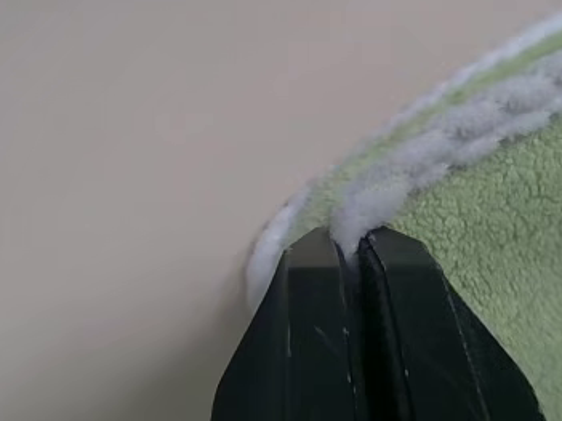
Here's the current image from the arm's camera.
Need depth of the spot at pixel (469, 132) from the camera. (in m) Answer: about 0.108 m
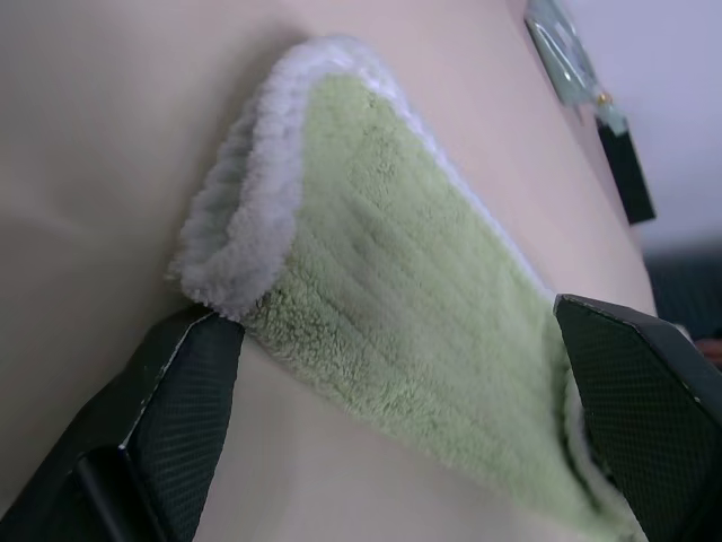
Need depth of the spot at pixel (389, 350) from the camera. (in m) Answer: about 0.126 m
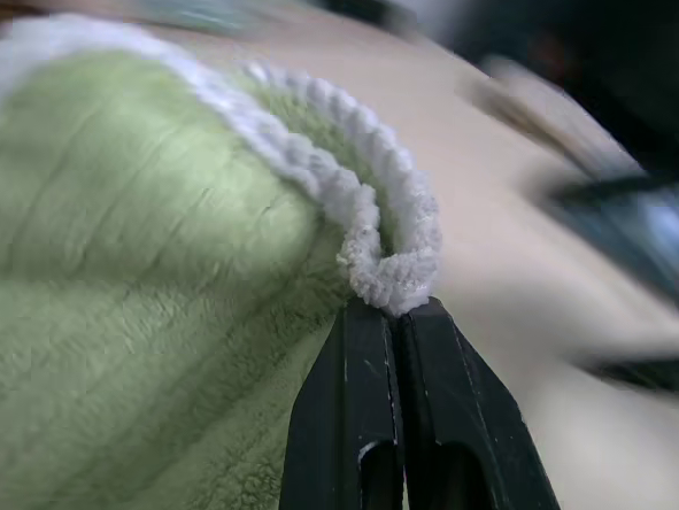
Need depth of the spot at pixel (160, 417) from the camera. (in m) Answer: about 0.092 m
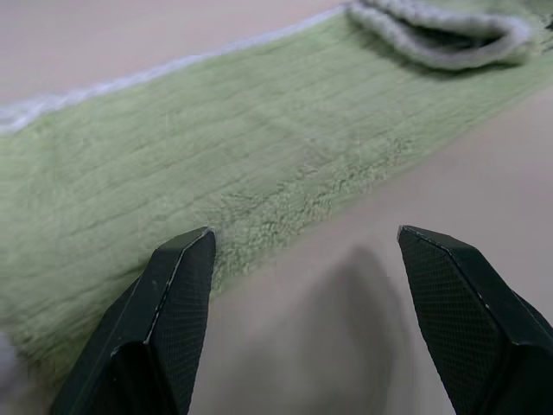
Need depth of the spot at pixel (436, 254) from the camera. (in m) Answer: about 0.079 m
